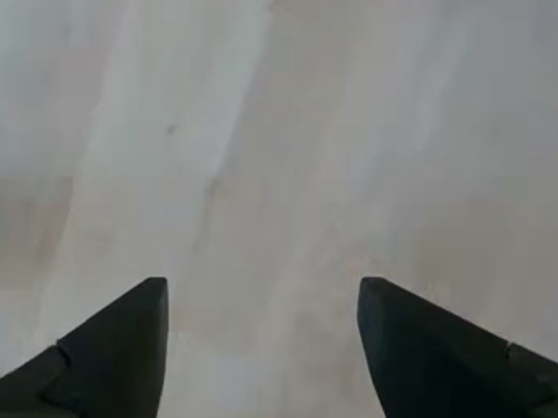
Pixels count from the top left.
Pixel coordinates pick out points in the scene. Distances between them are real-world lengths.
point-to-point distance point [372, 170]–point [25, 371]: 22 centimeters.
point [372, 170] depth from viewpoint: 26 centimeters.
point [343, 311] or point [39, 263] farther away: Point [39, 263].
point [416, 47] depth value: 25 centimeters.
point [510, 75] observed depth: 24 centimeters.
